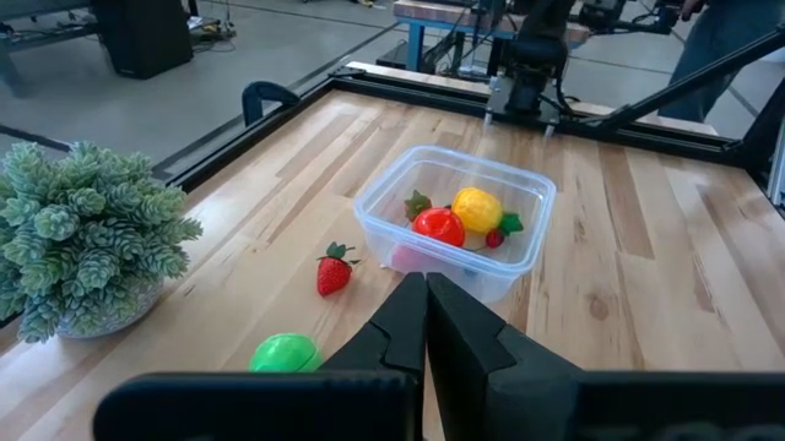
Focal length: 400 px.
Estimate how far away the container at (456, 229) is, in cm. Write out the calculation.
Physical size ≈ 16.8 cm
Opposite edges: (369, 186), (540, 248)
Size in the image = √((540 - 369)² + (248 - 186)²) = 182 px
Distance from the camera = focal length · physical size / size in the image = 400 · 16.8 / 182 = 36.9 cm
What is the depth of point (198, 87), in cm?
295.0
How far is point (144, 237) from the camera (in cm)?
27.0
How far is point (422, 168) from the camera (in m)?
0.48
